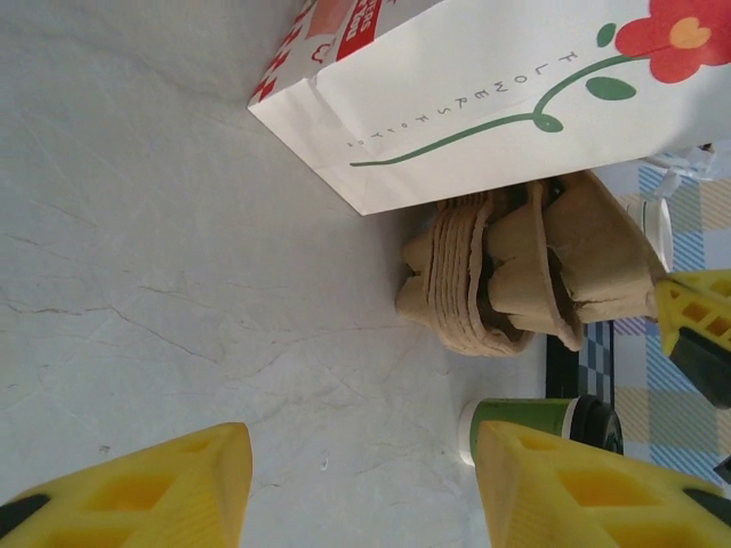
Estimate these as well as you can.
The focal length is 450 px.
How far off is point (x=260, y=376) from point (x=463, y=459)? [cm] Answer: They're about 24.7 cm apart.
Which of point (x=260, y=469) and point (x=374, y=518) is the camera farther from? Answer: point (x=374, y=518)
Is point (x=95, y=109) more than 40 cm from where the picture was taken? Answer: no
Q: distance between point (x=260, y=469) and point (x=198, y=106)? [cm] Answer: Around 20.0 cm, point to point.
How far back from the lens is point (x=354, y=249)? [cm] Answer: The camera is 32.2 cm from point (x=354, y=249).
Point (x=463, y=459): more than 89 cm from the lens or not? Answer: no
